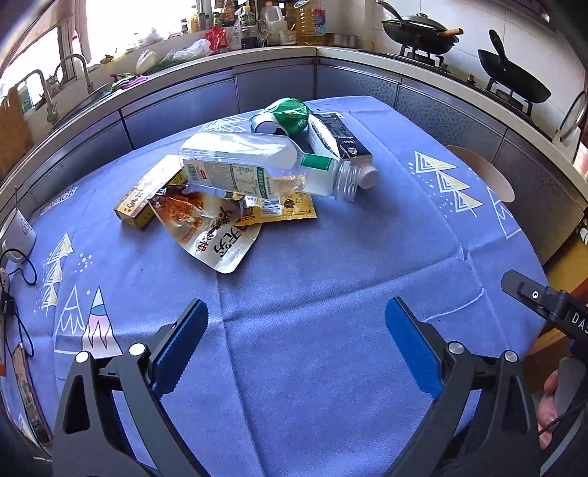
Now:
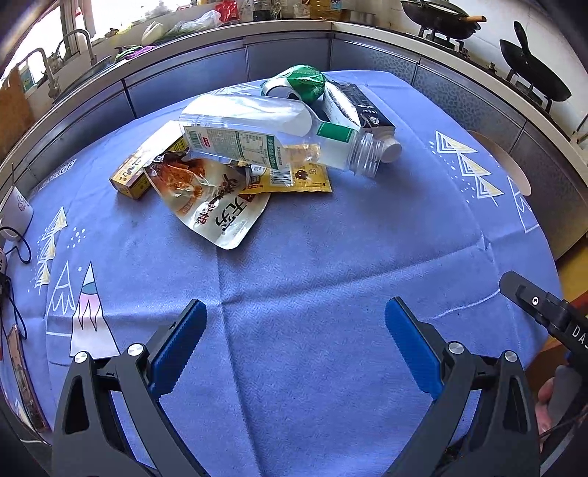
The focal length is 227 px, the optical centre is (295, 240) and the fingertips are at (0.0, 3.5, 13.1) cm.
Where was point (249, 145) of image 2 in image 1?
[242, 177]
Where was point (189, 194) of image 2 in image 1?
[190, 224]
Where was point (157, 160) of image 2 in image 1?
[160, 192]
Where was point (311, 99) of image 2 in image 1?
[296, 132]
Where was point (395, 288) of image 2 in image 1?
[376, 302]
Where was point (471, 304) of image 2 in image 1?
[450, 311]
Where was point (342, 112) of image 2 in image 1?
[324, 144]
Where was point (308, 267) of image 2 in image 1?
[298, 287]
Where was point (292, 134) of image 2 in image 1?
[279, 167]
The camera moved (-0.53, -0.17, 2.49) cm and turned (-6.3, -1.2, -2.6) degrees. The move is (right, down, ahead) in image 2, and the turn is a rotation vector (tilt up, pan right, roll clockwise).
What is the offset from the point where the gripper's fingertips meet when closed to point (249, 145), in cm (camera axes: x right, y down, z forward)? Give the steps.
Match in image 1: (242, 177)
Lens distortion: small
With the camera's turn undone = (242, 177) rotated by (6.3, 1.2, 2.6) degrees = (249, 147)
Parallax in y = 147 − 145 = 2 px, too small to triangulate
Estimated depth ≈ 19.0 cm
Right of the camera ≈ -4.2 cm
Down from the camera ≈ -8.6 cm
From the fingertips = (right, down, depth) − fingertips = (-4.2, -8.6, 19.0) − (0.0, 3.5, 13.1) = (-4.2, -12.1, 5.9) cm
Between the fingers? no
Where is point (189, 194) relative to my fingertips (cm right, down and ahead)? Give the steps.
Match in image 1: (190, 224)
Lens distortion: small
With the camera's turn undone = (190, 224) rotated by (6.3, 1.2, 2.6) degrees = (196, 194)
Parallax in x = 196 − 189 = 7 px, too small to triangulate
Estimated depth ≈ 18.9 cm
Right of the camera ≈ -9.7 cm
Down from the camera ≈ -4.3 cm
From the fingertips = (right, down, depth) − fingertips = (-9.7, -4.3, 18.9) − (0.0, 3.5, 13.1) = (-9.7, -7.8, 5.8) cm
Between the fingers? no
